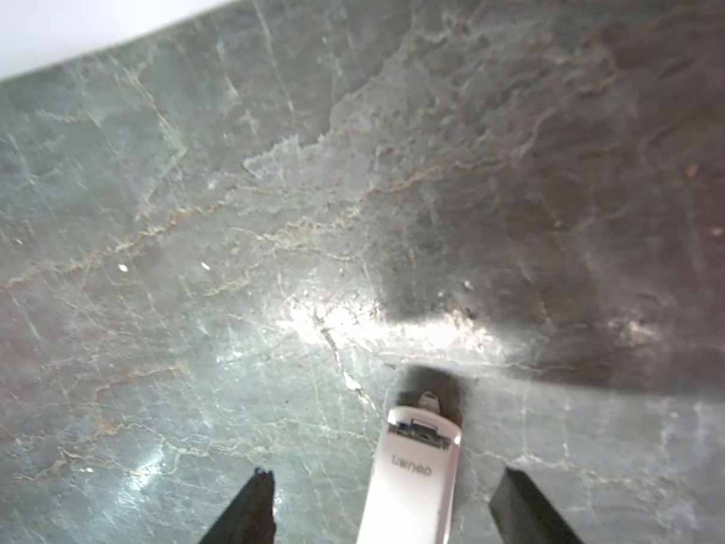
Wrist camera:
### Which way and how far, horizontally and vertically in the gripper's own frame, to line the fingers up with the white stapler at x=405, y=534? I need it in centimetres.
In gripper coordinates, pointing the fingers straight at the white stapler at x=405, y=534 calls for a shift of 0.6 cm to the right and 2.4 cm down.

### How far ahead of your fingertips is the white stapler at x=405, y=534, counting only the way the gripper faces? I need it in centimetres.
The approach-axis offset between the TCP and the white stapler at x=405, y=534 is 0.8 cm.

